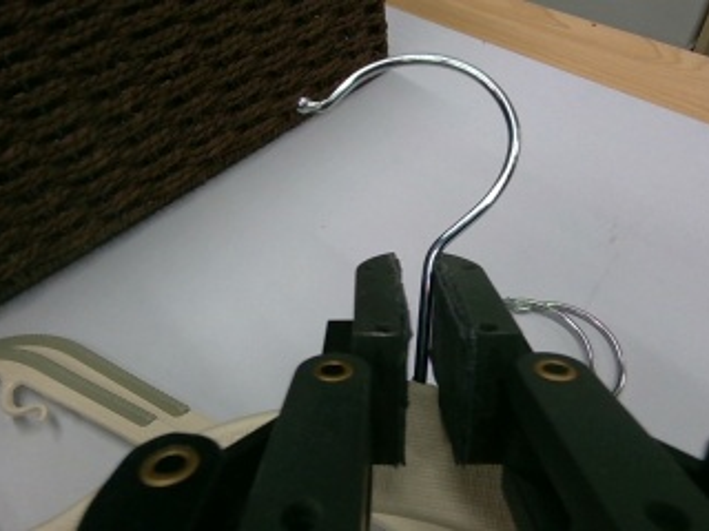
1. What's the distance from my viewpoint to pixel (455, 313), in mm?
85 mm.
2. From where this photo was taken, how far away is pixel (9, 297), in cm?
It's 23.4 cm away.
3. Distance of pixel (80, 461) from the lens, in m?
Close to 0.183 m.
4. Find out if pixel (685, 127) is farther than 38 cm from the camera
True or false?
False
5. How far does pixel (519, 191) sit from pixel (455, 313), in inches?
About 6.4 in.
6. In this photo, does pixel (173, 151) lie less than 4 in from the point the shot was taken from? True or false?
False
